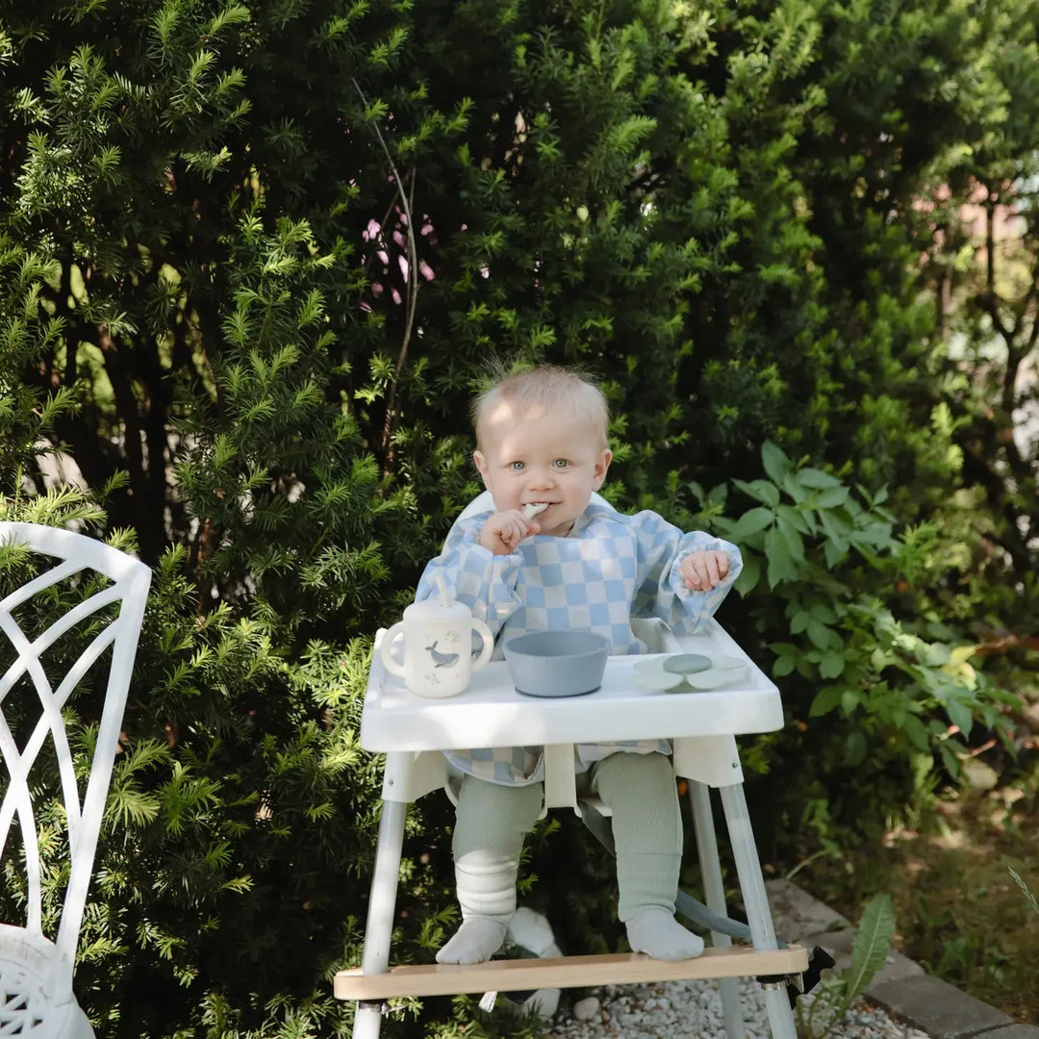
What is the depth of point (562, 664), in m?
1.528
